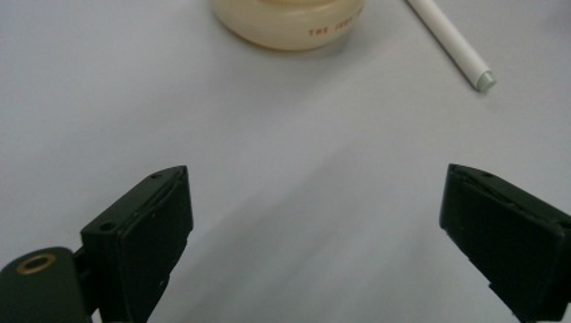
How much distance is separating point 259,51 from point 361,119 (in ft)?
0.251

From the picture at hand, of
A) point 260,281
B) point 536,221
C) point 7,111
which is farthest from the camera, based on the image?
point 7,111

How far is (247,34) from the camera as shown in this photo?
172mm

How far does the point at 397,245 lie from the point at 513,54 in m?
0.181

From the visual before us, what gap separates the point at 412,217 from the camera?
145mm

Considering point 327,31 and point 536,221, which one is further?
point 327,31

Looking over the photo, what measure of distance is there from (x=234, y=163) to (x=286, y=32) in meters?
0.079

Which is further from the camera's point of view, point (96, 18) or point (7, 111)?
point (96, 18)

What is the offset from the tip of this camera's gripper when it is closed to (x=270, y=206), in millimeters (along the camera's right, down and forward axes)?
(-17, 14, 26)

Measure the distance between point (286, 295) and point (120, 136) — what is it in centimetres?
11.1

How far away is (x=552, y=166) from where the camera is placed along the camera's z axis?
0.170 meters

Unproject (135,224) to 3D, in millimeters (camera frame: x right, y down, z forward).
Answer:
(-32, 13, 62)

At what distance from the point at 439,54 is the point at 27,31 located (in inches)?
10.23

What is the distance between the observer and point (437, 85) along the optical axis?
0.620ft

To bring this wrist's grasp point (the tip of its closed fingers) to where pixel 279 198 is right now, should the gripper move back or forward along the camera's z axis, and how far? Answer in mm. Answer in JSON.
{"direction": "forward", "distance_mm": 28}

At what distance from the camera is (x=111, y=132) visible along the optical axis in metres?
0.147

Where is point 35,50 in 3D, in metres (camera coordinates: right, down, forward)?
(-0.141, -0.063, 0.164)

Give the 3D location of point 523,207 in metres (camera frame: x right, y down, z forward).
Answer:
(0.055, 0.011, 0.067)

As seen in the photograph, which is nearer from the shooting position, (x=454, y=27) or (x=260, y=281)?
(x=260, y=281)

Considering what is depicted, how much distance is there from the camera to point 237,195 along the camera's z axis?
14.0 centimetres

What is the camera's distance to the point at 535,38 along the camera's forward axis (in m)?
0.225

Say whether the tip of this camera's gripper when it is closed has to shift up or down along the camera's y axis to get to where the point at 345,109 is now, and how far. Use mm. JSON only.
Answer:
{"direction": "up", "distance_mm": 38}

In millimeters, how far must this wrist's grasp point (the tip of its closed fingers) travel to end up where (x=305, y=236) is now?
34

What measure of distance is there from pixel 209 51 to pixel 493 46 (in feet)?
0.671

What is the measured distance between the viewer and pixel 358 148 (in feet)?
0.525

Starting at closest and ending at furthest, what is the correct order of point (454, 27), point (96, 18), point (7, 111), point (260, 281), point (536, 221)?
point (536, 221), point (260, 281), point (7, 111), point (96, 18), point (454, 27)

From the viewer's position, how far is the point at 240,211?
0.448 ft
